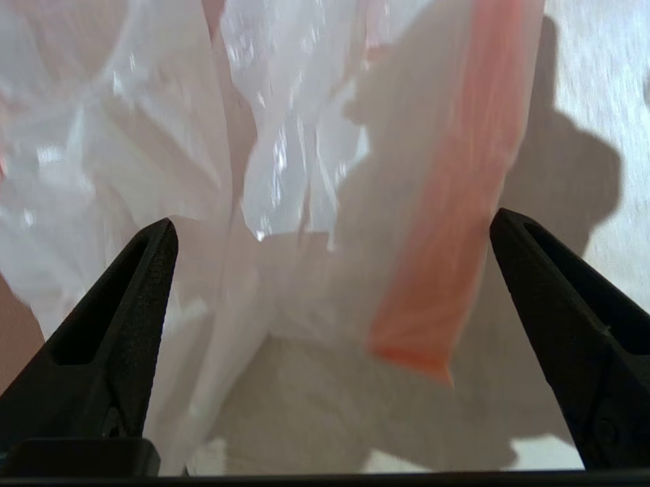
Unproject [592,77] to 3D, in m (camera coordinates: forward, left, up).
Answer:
(0.180, -0.104, 0.065)

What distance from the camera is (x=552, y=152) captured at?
0.19 metres

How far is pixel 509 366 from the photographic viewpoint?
0.718ft

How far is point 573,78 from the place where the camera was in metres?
0.18

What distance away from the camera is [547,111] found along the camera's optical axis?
188 millimetres

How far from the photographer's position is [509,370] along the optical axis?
0.720ft

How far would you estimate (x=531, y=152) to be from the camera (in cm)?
19.3

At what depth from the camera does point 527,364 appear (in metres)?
0.22

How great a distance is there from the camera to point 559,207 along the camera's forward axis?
7.73 inches

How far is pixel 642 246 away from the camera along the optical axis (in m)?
0.19

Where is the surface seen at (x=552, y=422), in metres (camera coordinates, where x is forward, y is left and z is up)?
(0.223, -0.111, -0.088)
